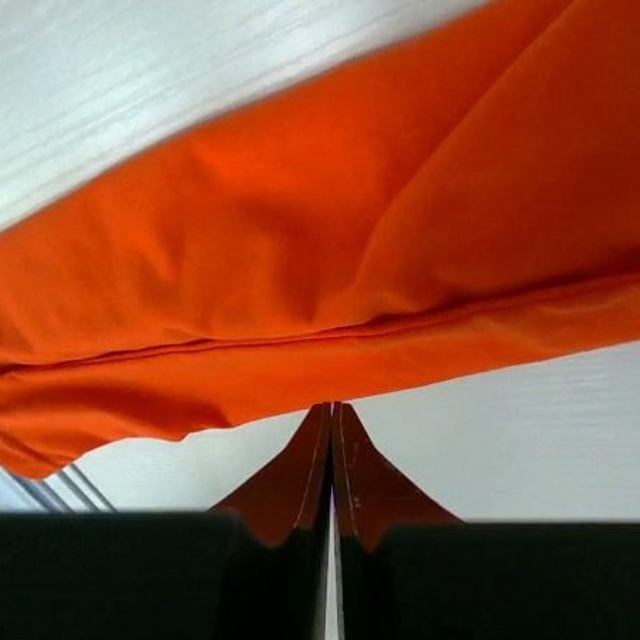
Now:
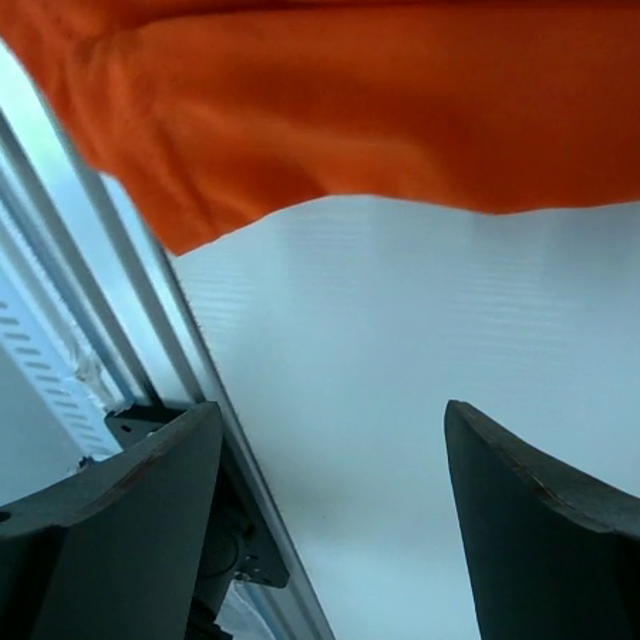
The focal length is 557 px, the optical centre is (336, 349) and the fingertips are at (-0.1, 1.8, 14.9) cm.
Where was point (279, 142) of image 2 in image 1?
[66, 424]
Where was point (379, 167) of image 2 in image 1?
[124, 426]
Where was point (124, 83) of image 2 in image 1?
out of view
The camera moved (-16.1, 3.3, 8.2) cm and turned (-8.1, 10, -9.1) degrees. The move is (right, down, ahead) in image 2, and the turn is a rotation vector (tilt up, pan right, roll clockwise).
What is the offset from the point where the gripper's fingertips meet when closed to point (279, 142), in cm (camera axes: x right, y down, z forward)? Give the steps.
Same point in image 1: (66, 424)
Lens distortion: small
With the camera's turn undone = (66, 424) rotated by (8.1, -10, 9.1) degrees = (-68, 292)
Parallax in x = -68 - 279 = -347 px
Pixels from centre = -68 - 336 = -404 px
Depth = (focal length * move right - pixels from centre * move ahead) / parallax = (557 * (-16.1) - (-404) * 8.2) / (-347) = (-8967.7 - (-3312.8)) / (-347) = -5654.9 / (-347) = 16.3 cm
Right of the camera = (x - centre x) * depth / focal length = (279 - 336) * 16.3 / 557 = -1.7 cm
Down from the camera = (y - centre y) * depth / focal length = (142 - 349) * 16.3 / 557 = -6.1 cm
From the fingertips = (right, down, depth) - fingertips = (-1.7, -6.1, 16.3) - (-0.1, 1.8, 14.9) = (-1.6, -7.9, 1.4) cm
Would closing now pinch that exact spot? no
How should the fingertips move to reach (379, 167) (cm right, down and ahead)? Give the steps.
Same point in image 1: (124, 426)
Lens distortion: small
With the camera's turn undone = (124, 426) rotated by (8.1, -10, 9.1) degrees = (1, 305)
Parallax in x = 1 - 379 = -378 px
Pixels from centre = 1 - 336 = -335 px
Depth = (focal length * move right - pixels from centre * move ahead) / parallax = (557 * (-16.1) - (-335) * 8.2) / (-378) = (-8967.7 - (-2747)) / (-378) = -6220.7 / (-378) = 16.5 cm
Right of the camera = (x - centre x) * depth / focal length = (379 - 336) * 16.5 / 557 = 1.3 cm
Down from the camera = (y - centre y) * depth / focal length = (167 - 349) * 16.5 / 557 = -5.4 cm
From the fingertips = (right, down, depth) - fingertips = (1.3, -5.4, 16.5) - (-0.1, 1.8, 14.9) = (1.4, -7.2, 1.6) cm
Would closing now pinch that exact spot? no
